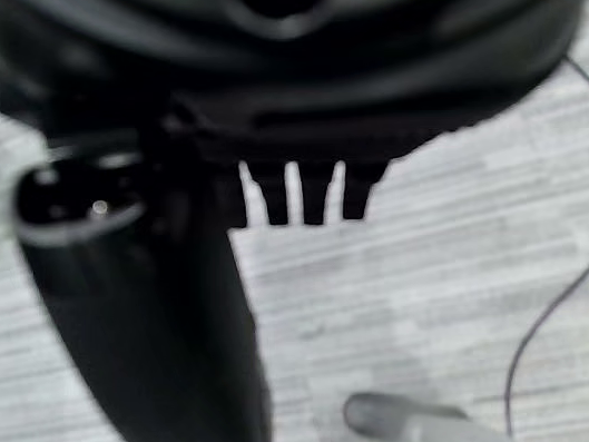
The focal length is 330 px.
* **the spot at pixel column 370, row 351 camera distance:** 23.0 in.
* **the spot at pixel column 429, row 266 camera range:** 23.2 in.
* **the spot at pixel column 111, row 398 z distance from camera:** 2.1 in.
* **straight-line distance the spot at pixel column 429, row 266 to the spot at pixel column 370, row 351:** 7.2 in.
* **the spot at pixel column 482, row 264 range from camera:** 22.4 in.
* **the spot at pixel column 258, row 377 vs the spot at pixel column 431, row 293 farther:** The spot at pixel column 431, row 293.
